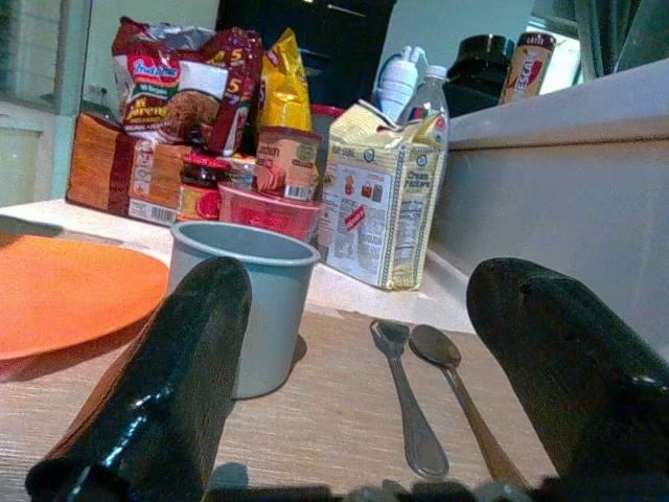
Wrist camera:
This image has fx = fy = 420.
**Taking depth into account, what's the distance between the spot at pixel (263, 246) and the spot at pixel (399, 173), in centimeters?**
23.8

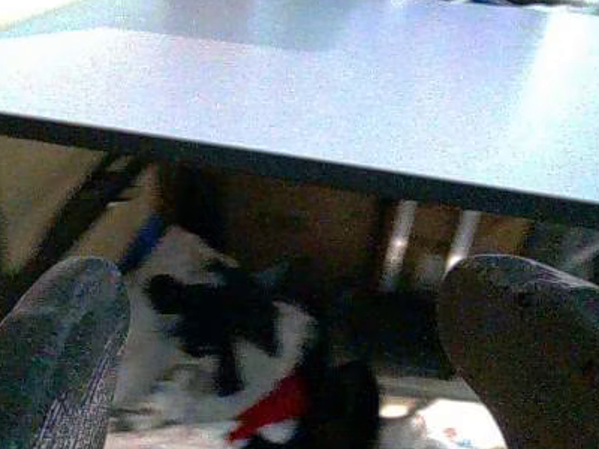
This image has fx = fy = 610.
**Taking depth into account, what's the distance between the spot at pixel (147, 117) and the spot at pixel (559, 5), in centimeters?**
86.0

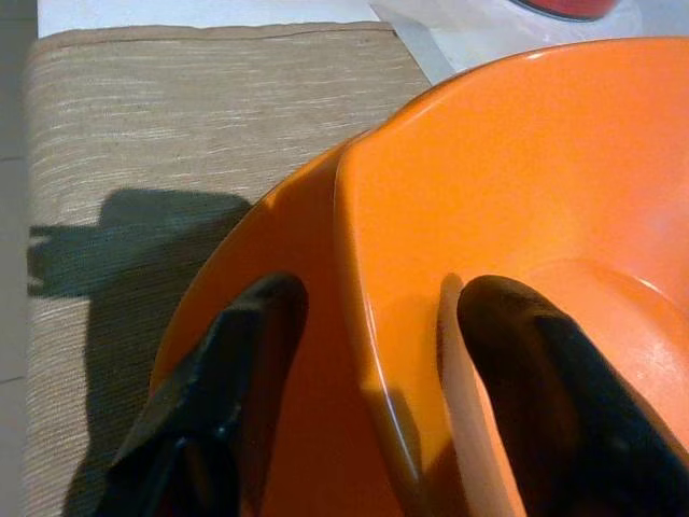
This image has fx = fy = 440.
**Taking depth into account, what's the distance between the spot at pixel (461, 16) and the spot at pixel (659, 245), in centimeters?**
18.9

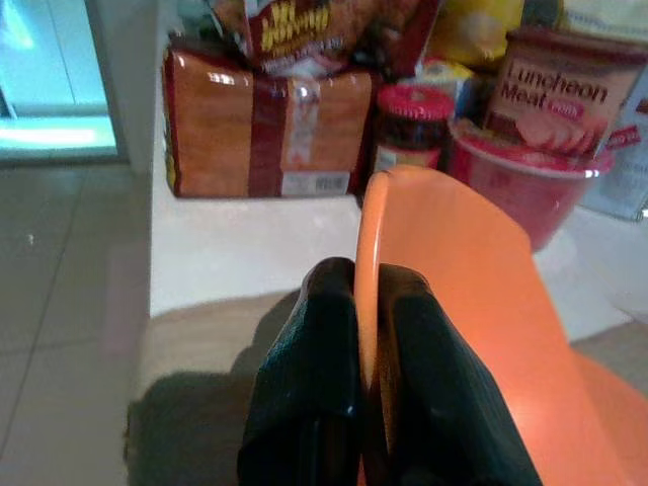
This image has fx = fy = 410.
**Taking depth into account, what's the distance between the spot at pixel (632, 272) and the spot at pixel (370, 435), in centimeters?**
38.6

